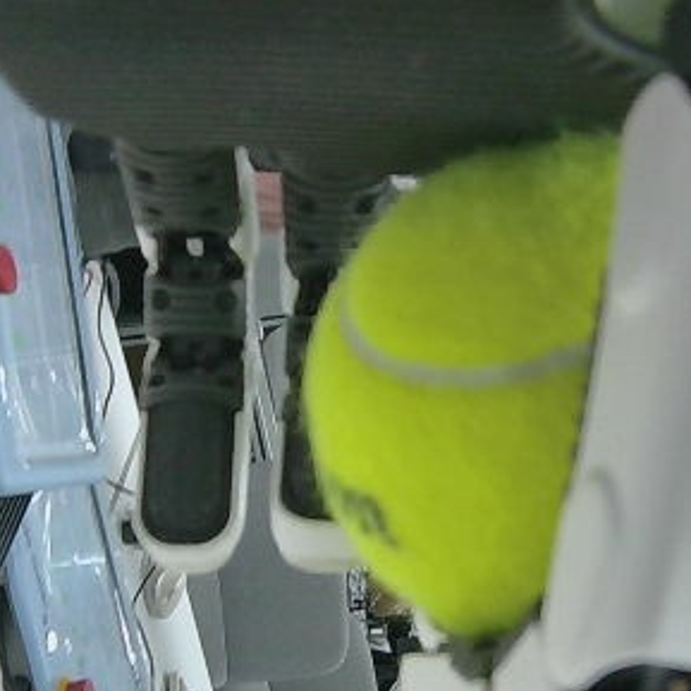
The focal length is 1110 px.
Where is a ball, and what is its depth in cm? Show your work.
Location: (472, 393)
Endpoints: (410, 603), (482, 155)
Span in the image = sqrt((482 - 410)^2 + (603 - 155)^2) = 454 px
True span: about 4.4 cm
Depth = focal length * true span / span in the image = 1110 * 4.4 / 454 = 10.8 cm
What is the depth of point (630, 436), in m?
0.08
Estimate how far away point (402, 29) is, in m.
0.09
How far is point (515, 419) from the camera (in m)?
0.10
